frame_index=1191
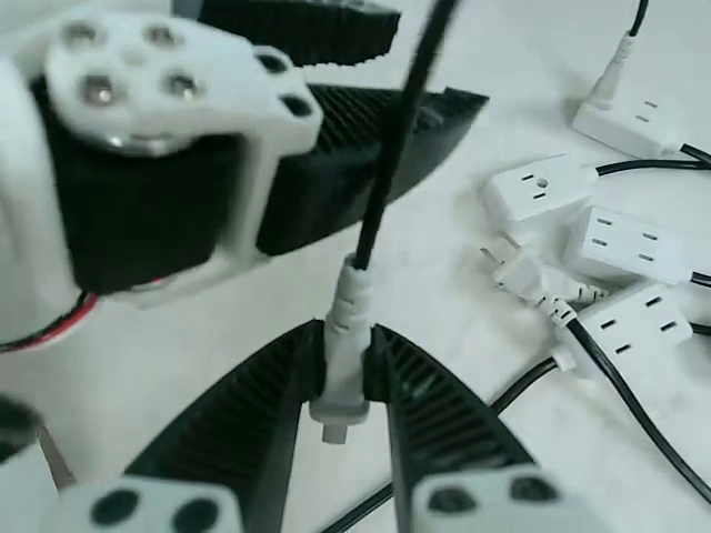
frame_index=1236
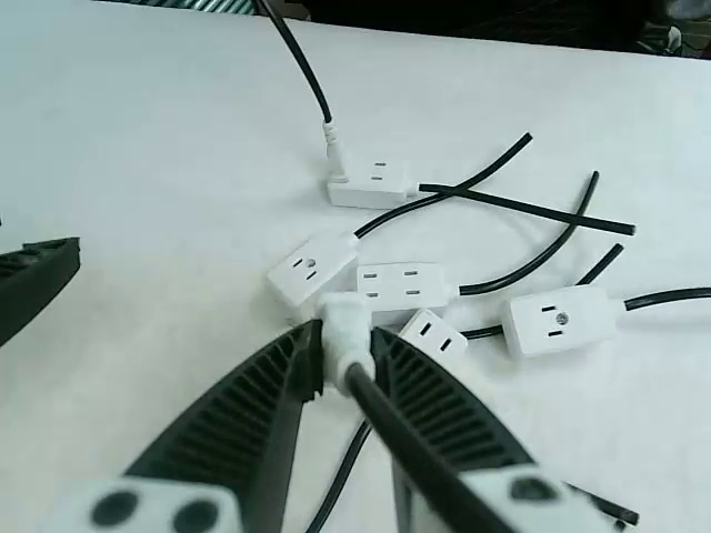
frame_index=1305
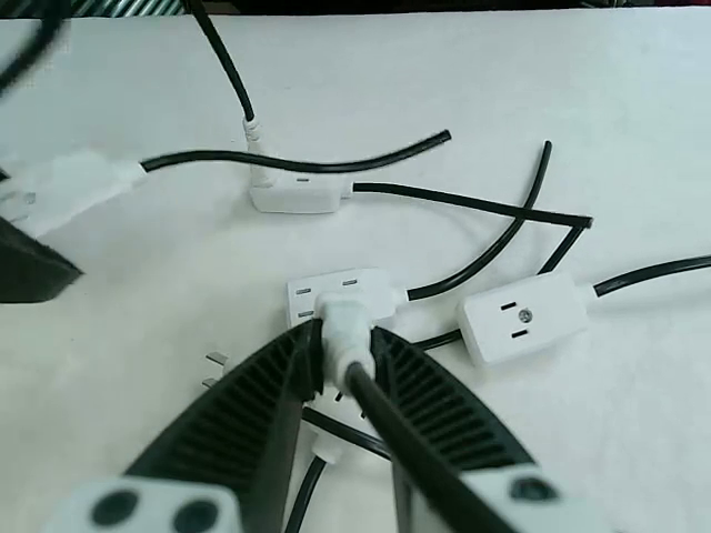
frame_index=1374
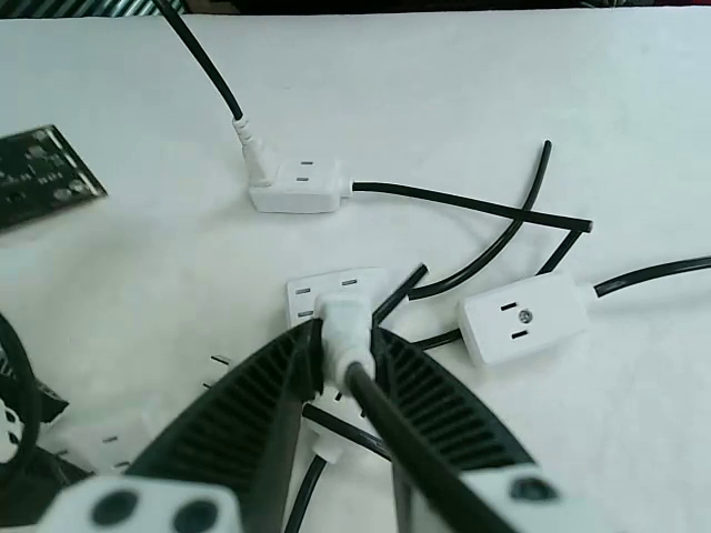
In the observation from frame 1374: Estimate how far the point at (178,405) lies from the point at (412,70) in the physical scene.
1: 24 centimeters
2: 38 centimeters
1
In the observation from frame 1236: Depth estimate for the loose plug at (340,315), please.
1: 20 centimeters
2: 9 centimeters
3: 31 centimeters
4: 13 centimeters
4
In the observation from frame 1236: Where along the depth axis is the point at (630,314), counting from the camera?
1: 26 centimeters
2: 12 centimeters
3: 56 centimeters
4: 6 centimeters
1
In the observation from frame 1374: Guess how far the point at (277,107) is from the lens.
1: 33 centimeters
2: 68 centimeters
1
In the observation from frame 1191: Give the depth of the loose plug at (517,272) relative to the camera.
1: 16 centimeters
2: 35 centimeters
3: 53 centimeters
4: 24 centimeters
4
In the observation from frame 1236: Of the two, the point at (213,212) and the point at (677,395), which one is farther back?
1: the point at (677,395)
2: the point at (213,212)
2
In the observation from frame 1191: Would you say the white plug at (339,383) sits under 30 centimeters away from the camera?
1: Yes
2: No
1
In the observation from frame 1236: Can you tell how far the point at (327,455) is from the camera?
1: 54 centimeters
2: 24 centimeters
2
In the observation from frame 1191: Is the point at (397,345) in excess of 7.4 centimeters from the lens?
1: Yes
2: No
1
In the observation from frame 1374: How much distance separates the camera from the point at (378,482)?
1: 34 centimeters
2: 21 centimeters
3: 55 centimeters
2
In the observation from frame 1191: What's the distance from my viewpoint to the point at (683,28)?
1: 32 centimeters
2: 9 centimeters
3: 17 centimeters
1
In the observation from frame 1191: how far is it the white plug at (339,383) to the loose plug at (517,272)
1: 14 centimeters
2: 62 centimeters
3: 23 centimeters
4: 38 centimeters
1
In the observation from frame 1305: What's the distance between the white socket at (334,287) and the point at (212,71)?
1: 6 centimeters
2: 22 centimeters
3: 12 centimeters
2
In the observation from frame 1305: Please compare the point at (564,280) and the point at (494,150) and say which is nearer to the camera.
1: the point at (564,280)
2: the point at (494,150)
1
